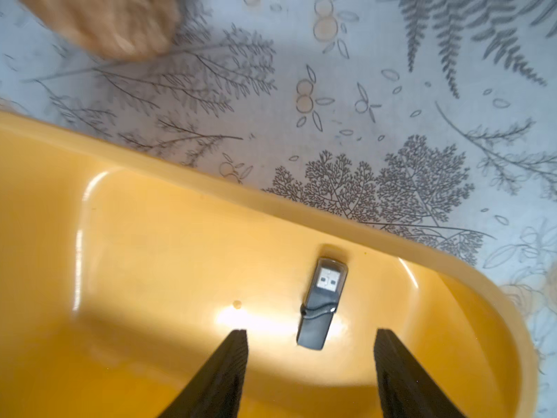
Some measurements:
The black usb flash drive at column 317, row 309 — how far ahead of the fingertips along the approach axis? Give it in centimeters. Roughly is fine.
4cm
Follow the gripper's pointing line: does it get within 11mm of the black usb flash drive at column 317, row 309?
No
